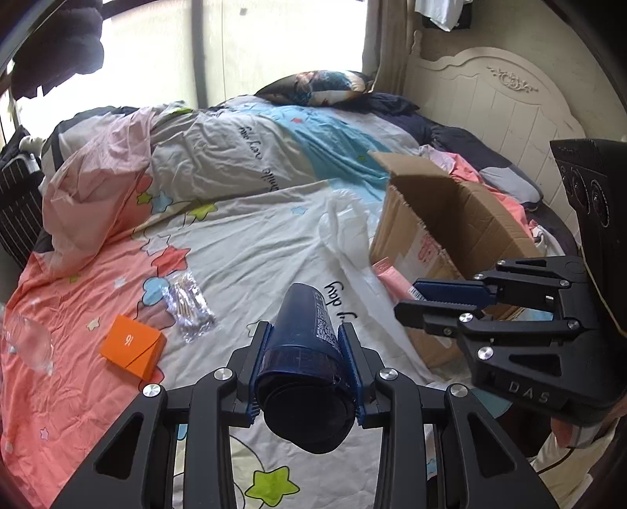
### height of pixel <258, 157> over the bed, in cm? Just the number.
7.2

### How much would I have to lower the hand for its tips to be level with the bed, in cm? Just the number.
19.2

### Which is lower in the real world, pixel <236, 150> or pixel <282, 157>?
pixel <282, 157>

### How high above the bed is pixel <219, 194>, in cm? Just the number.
2.4

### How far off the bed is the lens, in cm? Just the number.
31.5

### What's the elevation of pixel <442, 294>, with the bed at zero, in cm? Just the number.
20.0

